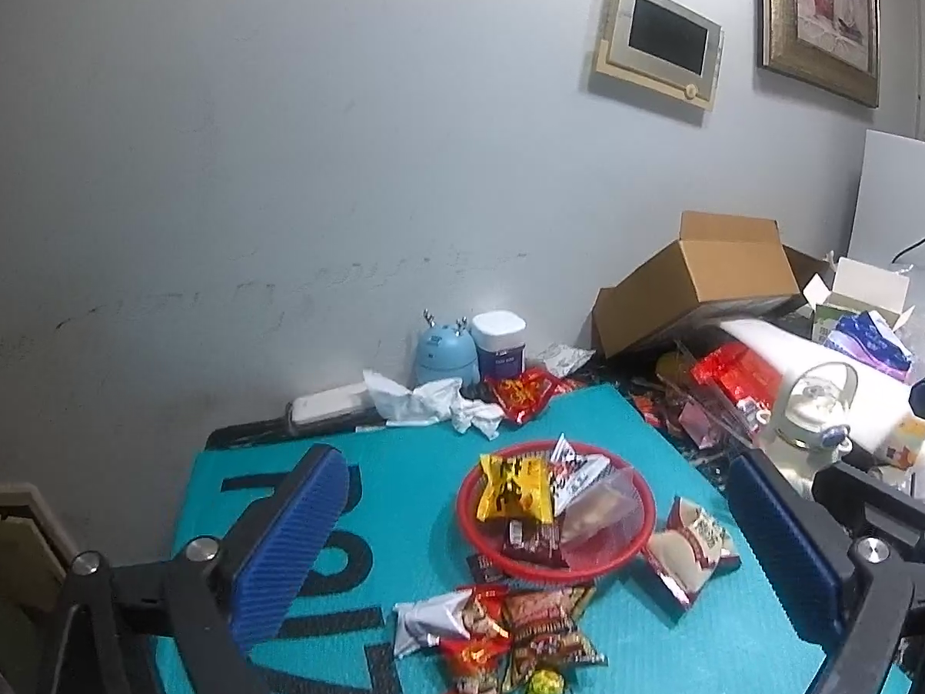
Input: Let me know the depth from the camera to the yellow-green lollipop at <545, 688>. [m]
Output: About 0.264 m from the camera.
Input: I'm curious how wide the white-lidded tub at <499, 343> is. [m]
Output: Just about 0.068 m.
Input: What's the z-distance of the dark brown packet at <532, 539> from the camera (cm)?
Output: Roughly 39.6 cm.
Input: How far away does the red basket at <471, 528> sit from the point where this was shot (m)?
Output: It's 0.373 m away.
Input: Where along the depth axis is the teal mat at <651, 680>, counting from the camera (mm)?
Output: Close to 283 mm.
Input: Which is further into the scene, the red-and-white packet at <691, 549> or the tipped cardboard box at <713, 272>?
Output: The tipped cardboard box is deeper.
